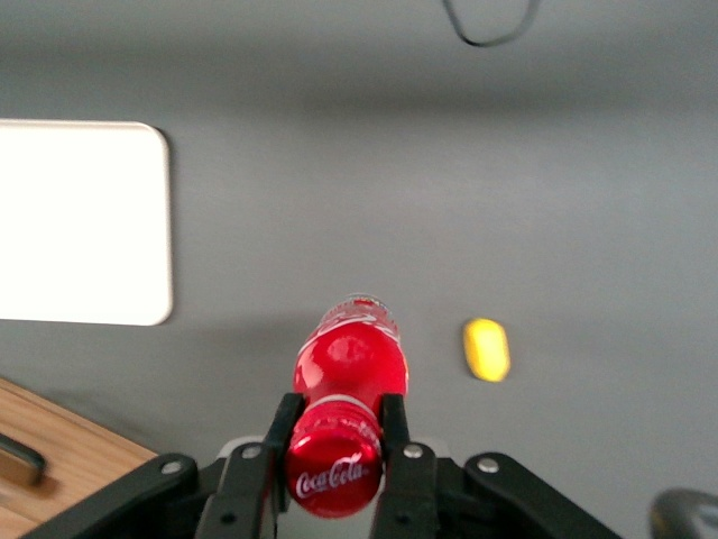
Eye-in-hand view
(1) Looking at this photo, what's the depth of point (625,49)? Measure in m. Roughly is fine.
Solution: ~0.53m
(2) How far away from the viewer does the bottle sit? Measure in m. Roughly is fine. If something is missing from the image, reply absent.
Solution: ~0.16m
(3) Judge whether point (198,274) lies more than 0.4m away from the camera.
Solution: yes
